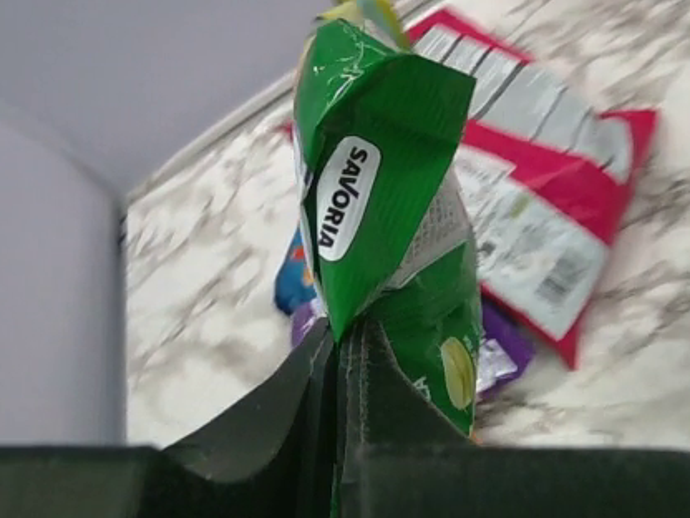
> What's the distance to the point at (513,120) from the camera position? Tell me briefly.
Estimated at 17.2 inches.
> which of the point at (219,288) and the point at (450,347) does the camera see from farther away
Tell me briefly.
The point at (219,288) is more distant.
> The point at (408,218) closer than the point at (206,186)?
yes
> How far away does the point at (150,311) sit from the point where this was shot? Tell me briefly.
Looks like 26.4 inches.
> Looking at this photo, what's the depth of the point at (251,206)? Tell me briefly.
25.9 inches from the camera.
